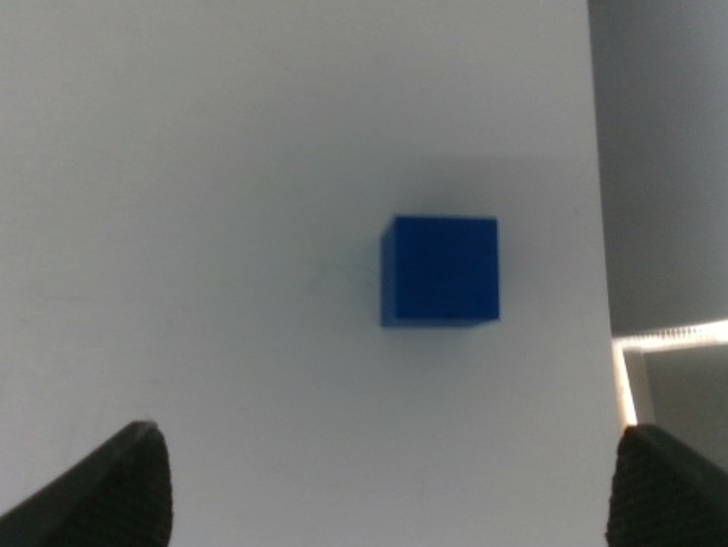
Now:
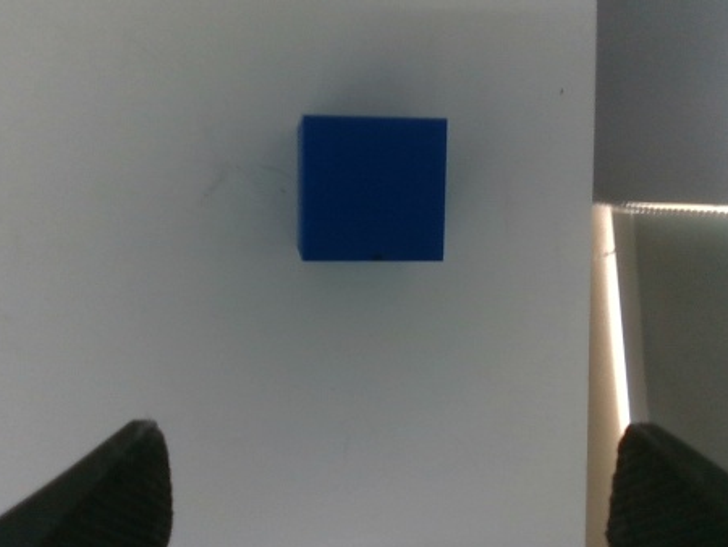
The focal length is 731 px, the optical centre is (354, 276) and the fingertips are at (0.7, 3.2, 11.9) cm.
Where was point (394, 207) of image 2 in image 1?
[462, 277]
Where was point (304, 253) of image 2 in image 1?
[396, 312]
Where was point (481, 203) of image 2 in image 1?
[520, 291]
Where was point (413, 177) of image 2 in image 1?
[475, 256]
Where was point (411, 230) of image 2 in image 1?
[475, 295]
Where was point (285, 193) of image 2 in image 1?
[370, 283]
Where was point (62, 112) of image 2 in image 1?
[207, 225]
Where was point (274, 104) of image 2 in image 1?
[363, 219]
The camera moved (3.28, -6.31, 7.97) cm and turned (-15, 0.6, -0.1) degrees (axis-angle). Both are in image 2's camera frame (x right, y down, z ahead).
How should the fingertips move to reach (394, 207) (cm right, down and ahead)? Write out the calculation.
Same point in image 1: (462, 277)
Lens distortion: small
With the camera's turn undone = (462, 277) rotated by (15, -0.6, 0.1) degrees = (458, 82)
Shift in y = 82 - 207 = -125 px
Pixels from centre = 82 - 276 = -194 px
Depth = (focal length * move down - pixels from centre * move ahead) / shift = (731 * (-6.31) - (-194) * 7.97) / (-125) = (-4612.61 - (-1546.18)) / (-125) = -3066.43 / (-125) = 24.5 cm
Right of the camera = (x - centre x) * depth / focal length = (394 - 354) * 24.5 / 731 = 1.3 cm
Down from the camera = (y - centre y) * depth / focal length = (207 - 276) * 24.5 / 731 = -2.3 cm
From the fingertips = (right, down, depth) - fingertips = (1.3, -2.3, 24.5) - (0.7, 3.2, 11.9) = (0.6, -5.5, 12.6) cm
Is that point where the fingertips would close? no
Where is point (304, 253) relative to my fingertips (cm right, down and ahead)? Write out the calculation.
Same point in image 1: (396, 312)
Lens distortion: small
With the camera's turn undone = (396, 312) rotated by (15, -0.6, 0.1) degrees = (389, 118)
Shift in y = 118 - 253 = -135 px
Pixels from centre = 118 - 276 = -158 px
Depth = (focal length * move down - pixels from centre * move ahead) / shift = (731 * (-6.31) - (-158) * 7.97) / (-135) = (-4612.61 - (-1259.26)) / (-135) = -3353.35 / (-135) = 24.8 cm
Right of the camera = (x - centre x) * depth / focal length = (304 - 354) * 24.8 / 731 = -1.7 cm
Down from the camera = (y - centre y) * depth / focal length = (253 - 276) * 24.8 / 731 = -0.8 cm
From the fingertips = (right, down, depth) - fingertips = (-1.7, -0.8, 24.8) - (0.7, 3.2, 11.9) = (-2.4, -4.0, 12.9) cm
Is that point where the fingertips would close? no
